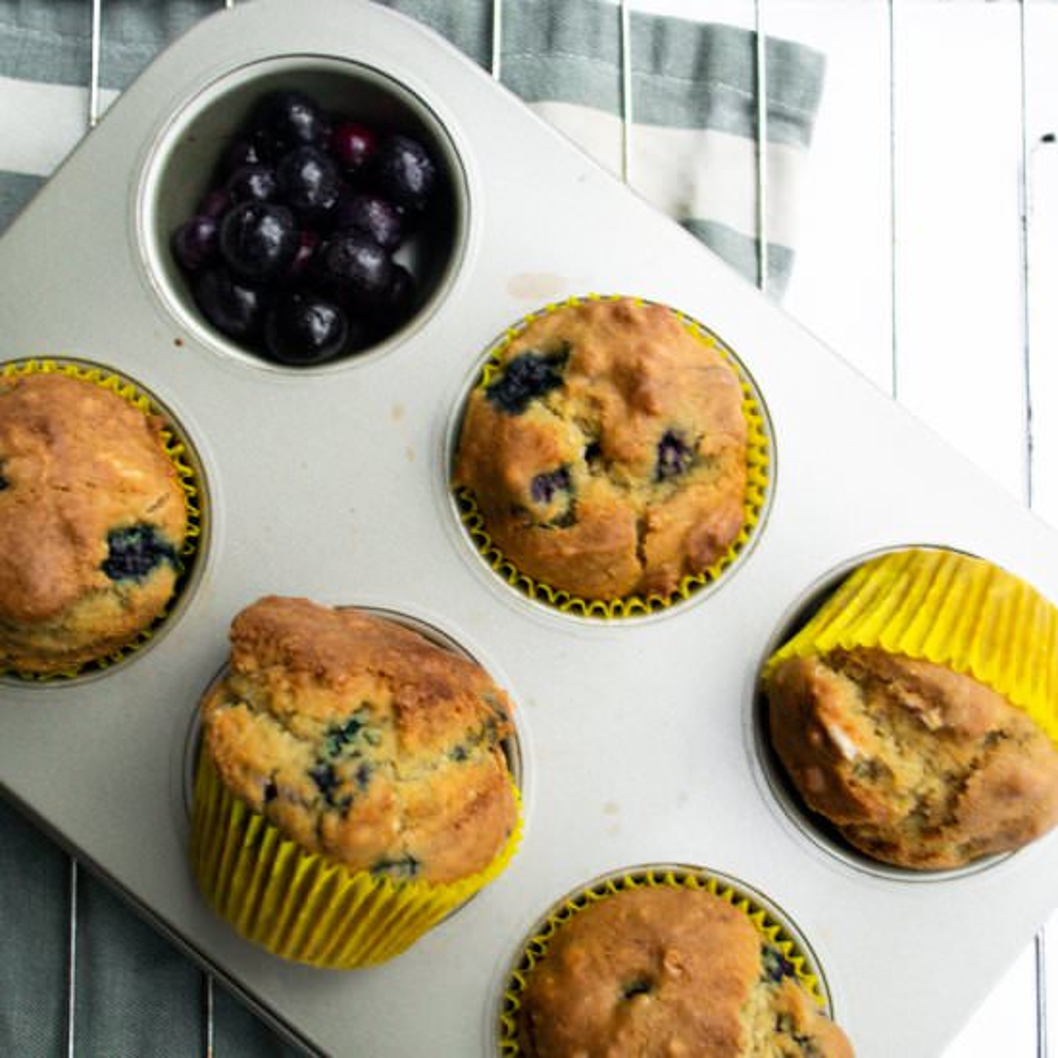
Q: How far from the muffin in yellow liner @ x=349, y=785 is the blueberry @ x=528, y=379? Answer in a sentence.
A: The actual distance between the blueberry @ x=528, y=379 and the muffin in yellow liner @ x=349, y=785 is close to 3.9 inches.
Q: Please compute the straight-line distance between the muffin tin rim @ x=408, y=622 and the yellow paper liner @ x=635, y=599. Answer in a sentence.
A: distance from the muffin tin rim @ x=408, y=622 to the yellow paper liner @ x=635, y=599 is roughly 2.0 inches
Q: Depth estimate for the yellow paper liner @ x=635, y=599, please. Answer in a sentence.
A: The camera is separated from the yellow paper liner @ x=635, y=599 by 17.2 inches.
Q: What distance separates the blueberry @ x=528, y=379 from the camera? Answer in a sentence.
A: Along the camera's viewing axis, the blueberry @ x=528, y=379 is 16.9 inches out.
